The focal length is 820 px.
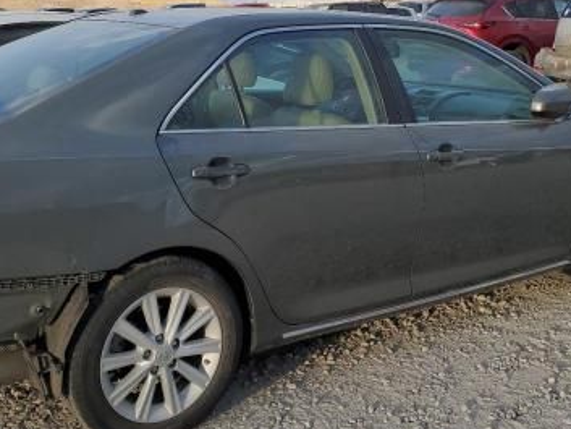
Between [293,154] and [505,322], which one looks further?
[505,322]

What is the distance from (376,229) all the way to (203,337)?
35.7 inches

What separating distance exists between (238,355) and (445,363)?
1112 mm

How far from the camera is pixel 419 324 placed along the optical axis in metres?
4.27

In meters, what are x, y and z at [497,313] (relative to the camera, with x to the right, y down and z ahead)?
(1.12, 0.52, 4.48)

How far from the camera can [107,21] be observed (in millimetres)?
3777

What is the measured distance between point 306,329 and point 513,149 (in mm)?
1418

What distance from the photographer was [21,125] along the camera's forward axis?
2.72 metres

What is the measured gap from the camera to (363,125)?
3.56 m

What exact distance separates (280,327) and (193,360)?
1.32ft

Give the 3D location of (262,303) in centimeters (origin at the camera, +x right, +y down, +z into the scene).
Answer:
(-9, 35, 327)

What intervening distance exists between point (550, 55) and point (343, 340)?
8.79 meters

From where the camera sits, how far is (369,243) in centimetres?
354

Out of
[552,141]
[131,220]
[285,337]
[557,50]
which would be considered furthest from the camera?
[557,50]

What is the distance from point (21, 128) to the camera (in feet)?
8.89

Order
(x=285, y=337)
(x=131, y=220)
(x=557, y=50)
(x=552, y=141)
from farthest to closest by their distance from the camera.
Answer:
(x=557, y=50) → (x=552, y=141) → (x=285, y=337) → (x=131, y=220)

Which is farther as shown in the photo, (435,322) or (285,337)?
(435,322)

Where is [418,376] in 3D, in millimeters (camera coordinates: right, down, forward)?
(587, 720, 3729)

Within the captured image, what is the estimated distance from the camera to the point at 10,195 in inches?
103

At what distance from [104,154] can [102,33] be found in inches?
37.5

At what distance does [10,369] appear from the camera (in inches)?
110

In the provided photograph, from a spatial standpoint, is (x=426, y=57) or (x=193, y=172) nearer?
(x=193, y=172)

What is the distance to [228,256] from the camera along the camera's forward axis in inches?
122
